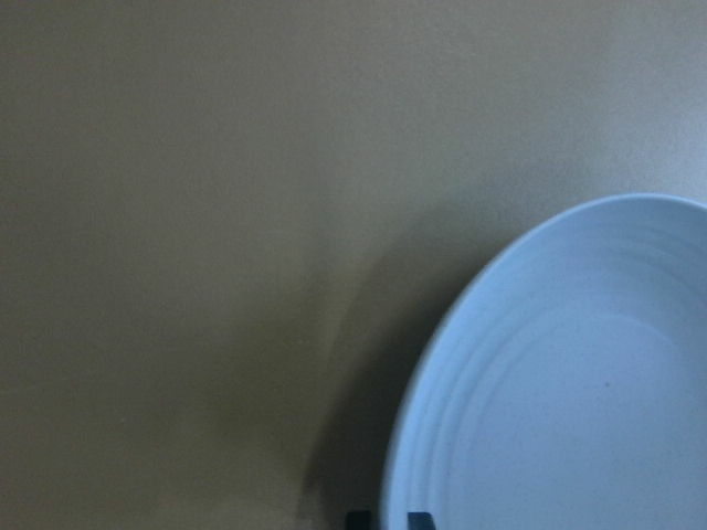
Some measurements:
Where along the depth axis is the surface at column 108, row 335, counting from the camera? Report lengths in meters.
approx. 0.160 m
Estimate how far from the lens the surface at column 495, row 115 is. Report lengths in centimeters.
approx. 21.3 cm
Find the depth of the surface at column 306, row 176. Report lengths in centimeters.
approx. 18.4 cm
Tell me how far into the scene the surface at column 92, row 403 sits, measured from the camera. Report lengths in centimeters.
approx. 15.7 cm
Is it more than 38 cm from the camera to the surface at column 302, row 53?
no
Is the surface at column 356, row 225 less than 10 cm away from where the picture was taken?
no
